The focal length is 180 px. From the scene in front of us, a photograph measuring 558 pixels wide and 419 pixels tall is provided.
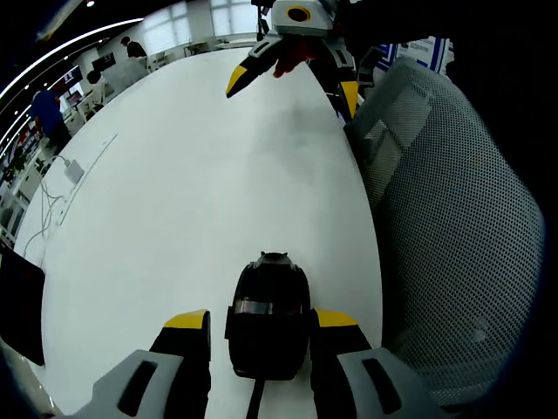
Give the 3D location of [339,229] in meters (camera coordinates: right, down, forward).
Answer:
(0.078, 0.010, 0.199)

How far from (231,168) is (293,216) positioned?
0.113m

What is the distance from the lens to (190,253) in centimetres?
18.6

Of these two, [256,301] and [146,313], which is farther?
[146,313]

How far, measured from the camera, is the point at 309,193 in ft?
0.735

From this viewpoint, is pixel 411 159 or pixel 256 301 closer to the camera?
pixel 256 301

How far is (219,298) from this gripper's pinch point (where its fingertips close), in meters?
0.073

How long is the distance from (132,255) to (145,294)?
0.056 metres

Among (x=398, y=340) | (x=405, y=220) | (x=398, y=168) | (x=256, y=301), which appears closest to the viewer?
(x=256, y=301)

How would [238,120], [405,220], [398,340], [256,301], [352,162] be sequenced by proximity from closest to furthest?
[256,301] → [398,340] → [405,220] → [352,162] → [238,120]

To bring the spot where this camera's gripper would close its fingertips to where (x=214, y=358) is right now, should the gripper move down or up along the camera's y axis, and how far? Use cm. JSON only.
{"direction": "down", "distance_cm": 7.0}

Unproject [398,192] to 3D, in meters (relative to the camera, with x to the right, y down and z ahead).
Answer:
(0.170, -0.037, 0.200)

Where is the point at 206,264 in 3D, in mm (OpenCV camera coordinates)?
(-66, 45, 181)

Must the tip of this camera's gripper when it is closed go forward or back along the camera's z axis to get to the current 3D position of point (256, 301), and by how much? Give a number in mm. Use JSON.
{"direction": "back", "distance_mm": 36}

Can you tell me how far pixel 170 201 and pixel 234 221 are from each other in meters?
0.099

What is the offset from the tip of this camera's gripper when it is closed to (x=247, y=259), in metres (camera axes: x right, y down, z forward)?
(-0.026, -0.019, 0.068)

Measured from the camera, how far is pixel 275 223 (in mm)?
203

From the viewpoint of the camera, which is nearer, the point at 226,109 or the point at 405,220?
the point at 405,220

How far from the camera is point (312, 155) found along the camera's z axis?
260mm

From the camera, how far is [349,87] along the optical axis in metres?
0.175

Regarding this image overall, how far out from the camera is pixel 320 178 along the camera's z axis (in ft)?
0.778

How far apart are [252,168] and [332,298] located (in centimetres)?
19.0

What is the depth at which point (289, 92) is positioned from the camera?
39.2cm

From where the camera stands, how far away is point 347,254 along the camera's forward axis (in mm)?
184

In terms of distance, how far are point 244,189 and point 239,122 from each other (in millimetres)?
169

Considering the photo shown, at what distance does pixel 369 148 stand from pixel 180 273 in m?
0.331

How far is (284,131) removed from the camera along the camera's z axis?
11.54 inches
